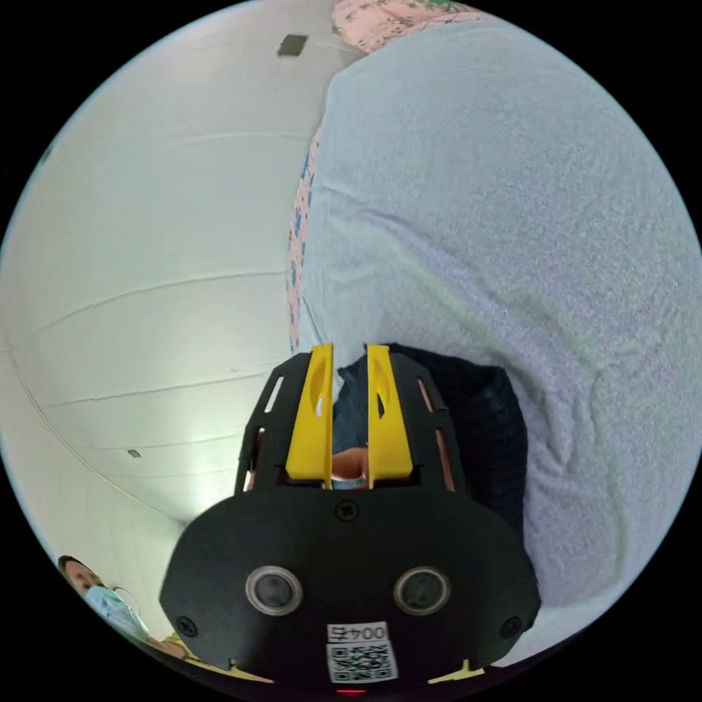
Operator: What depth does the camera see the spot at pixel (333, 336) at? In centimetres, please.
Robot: Roughly 34.6 cm
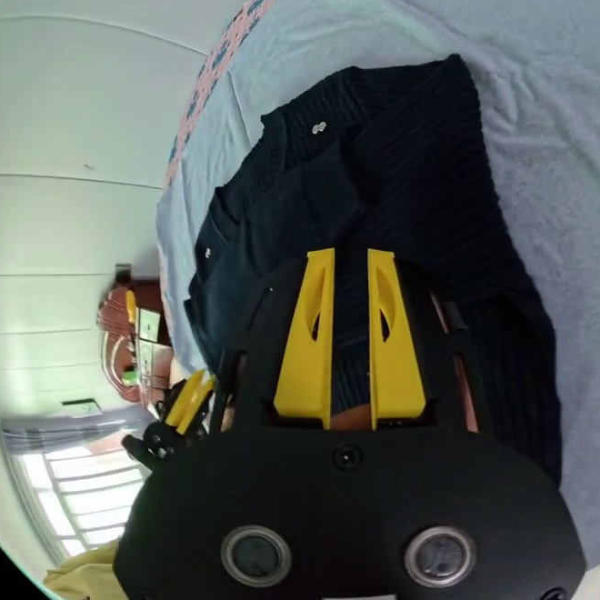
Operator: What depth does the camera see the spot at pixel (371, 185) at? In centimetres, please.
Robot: Roughly 20.0 cm
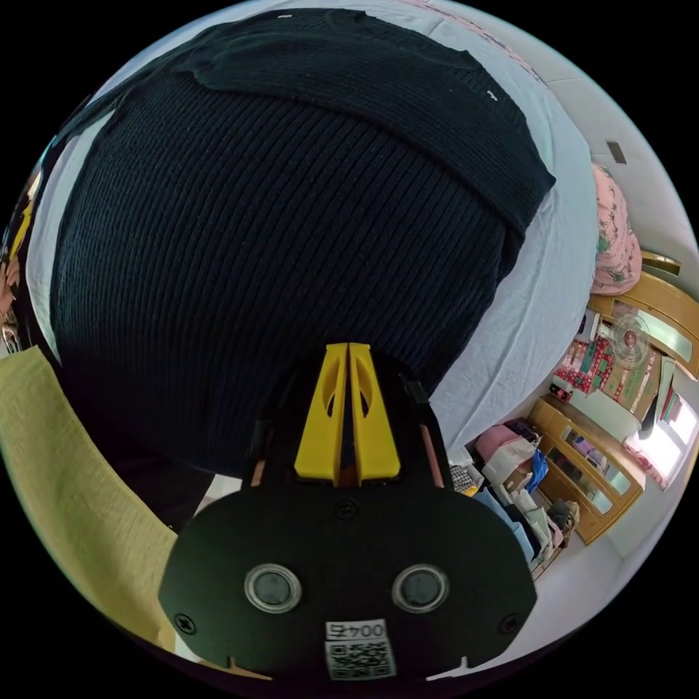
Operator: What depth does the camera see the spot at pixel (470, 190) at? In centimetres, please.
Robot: Roughly 15.2 cm
